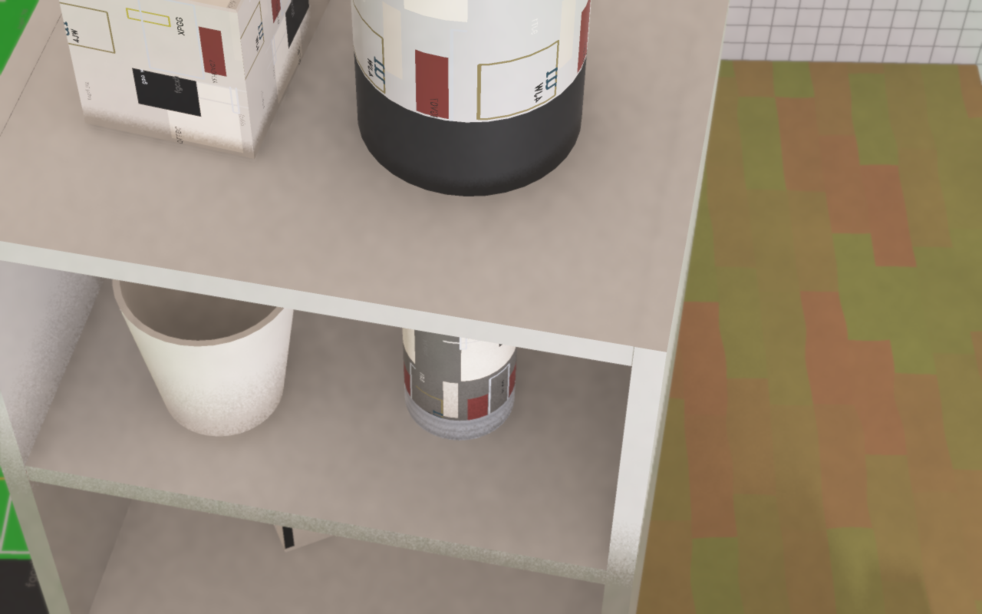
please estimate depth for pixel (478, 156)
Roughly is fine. about 27 inches
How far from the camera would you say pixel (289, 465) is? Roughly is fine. about 32 inches
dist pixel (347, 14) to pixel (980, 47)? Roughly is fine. about 39 inches
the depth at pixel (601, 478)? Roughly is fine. about 32 inches
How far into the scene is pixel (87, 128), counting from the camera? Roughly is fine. about 29 inches
